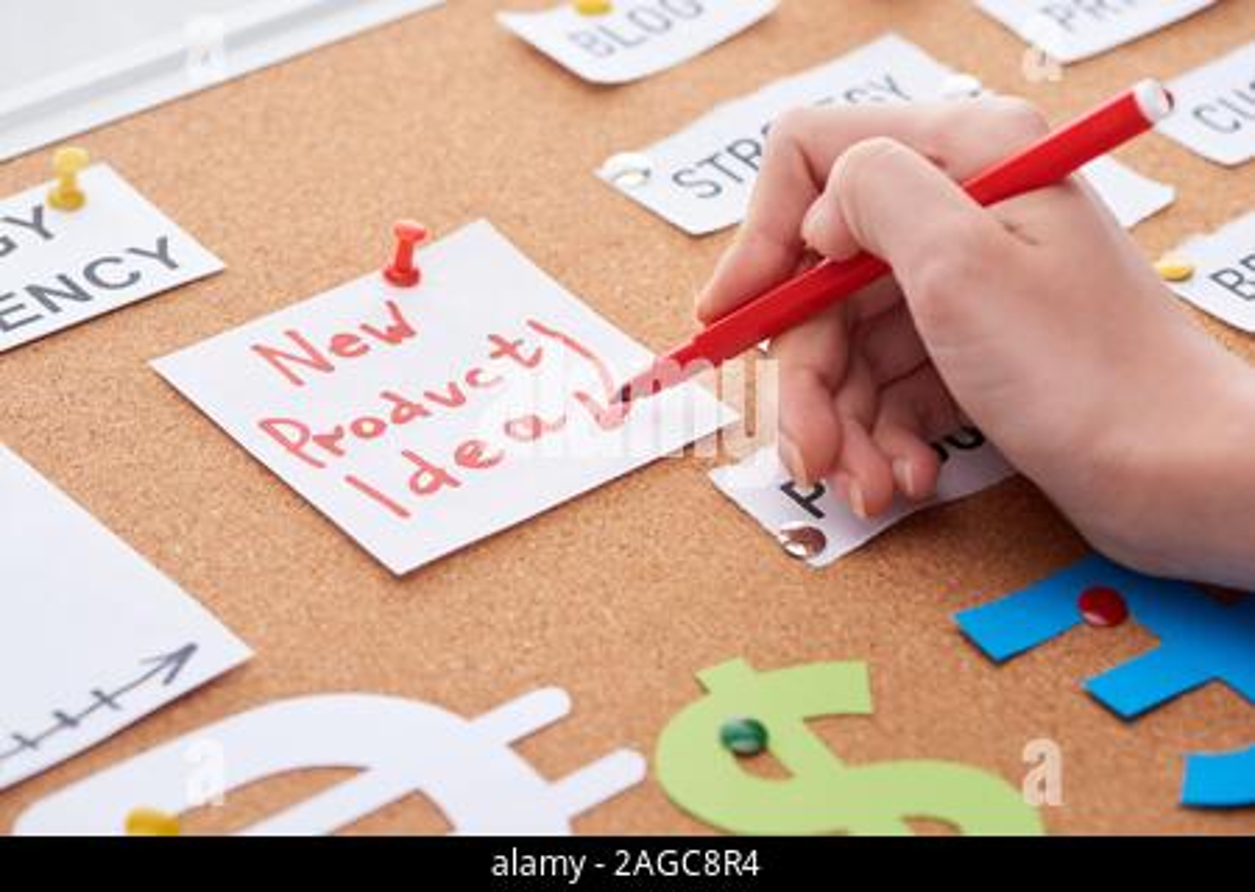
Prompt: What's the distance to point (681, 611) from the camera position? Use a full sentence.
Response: Point (681, 611) appears at a camera distance of 650 mm.

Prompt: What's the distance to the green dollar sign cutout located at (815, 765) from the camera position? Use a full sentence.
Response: The green dollar sign cutout located at (815, 765) appears at a camera distance of 619 mm.

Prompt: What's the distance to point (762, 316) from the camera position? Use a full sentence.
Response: Point (762, 316) appears at a camera distance of 683 mm.

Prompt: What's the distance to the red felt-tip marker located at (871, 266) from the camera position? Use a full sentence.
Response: The red felt-tip marker located at (871, 266) appears at a camera distance of 672 mm.

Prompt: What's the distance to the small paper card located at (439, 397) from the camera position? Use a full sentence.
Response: The small paper card located at (439, 397) appears at a camera distance of 697 mm.

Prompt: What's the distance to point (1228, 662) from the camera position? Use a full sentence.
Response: Point (1228, 662) appears at a camera distance of 645 mm.

